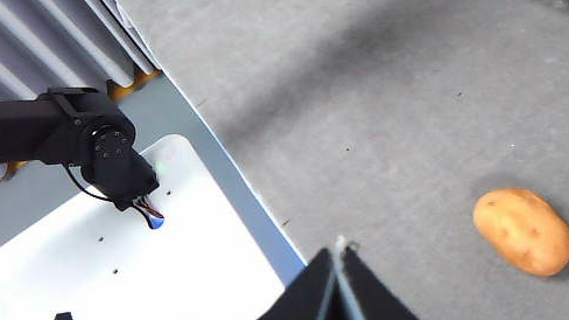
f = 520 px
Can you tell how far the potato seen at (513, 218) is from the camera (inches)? Depth: 18.1 inches.
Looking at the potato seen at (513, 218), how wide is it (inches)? About 2.4 inches.
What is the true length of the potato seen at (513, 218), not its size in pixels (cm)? It's about 8.8 centimetres long.
